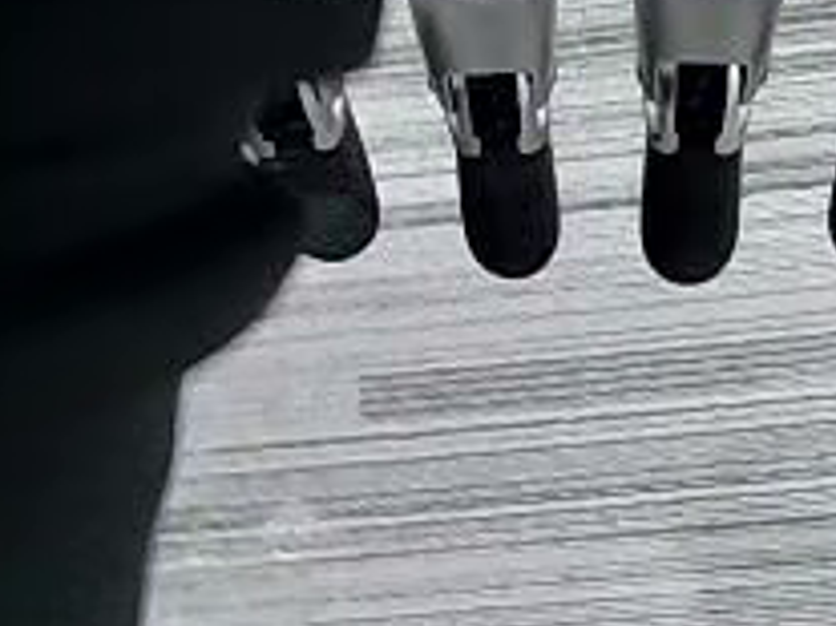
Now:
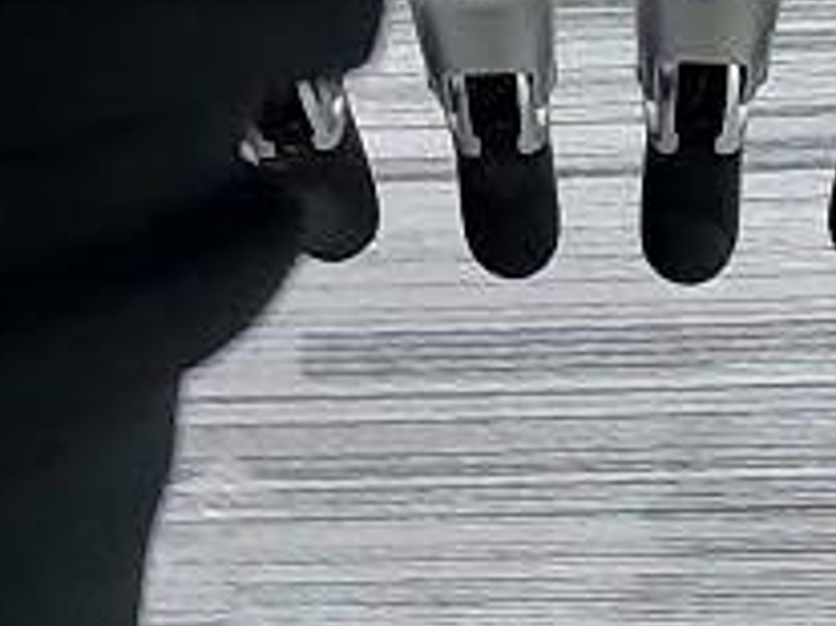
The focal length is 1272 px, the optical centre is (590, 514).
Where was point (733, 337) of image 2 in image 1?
[781, 351]
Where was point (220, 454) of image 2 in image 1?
[287, 497]
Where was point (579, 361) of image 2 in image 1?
[630, 385]
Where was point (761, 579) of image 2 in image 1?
[827, 587]
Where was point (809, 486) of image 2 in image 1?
out of view
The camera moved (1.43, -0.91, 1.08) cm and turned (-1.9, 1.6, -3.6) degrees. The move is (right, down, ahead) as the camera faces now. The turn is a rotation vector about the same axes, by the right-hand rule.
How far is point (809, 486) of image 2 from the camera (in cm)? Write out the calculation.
In image 1: out of view, so can't triangulate
Estimated depth ≈ 63.5 cm
